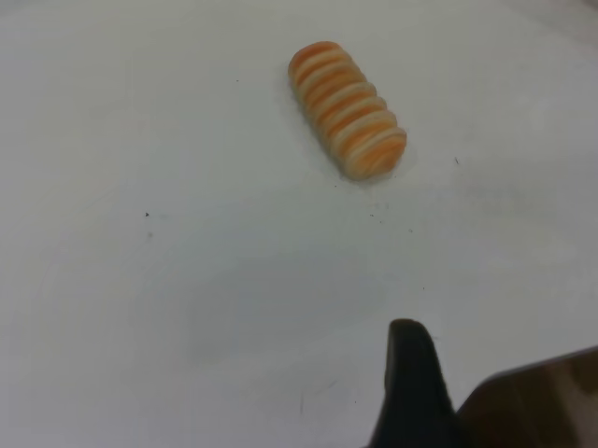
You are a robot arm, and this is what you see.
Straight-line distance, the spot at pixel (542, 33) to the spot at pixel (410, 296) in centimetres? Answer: around 30.9 cm
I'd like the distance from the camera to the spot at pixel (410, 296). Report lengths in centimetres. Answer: around 44.8 cm
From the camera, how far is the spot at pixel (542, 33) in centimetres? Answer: around 56.4 cm
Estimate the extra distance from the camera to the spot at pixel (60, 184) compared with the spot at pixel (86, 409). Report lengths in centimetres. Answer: around 9.1 cm
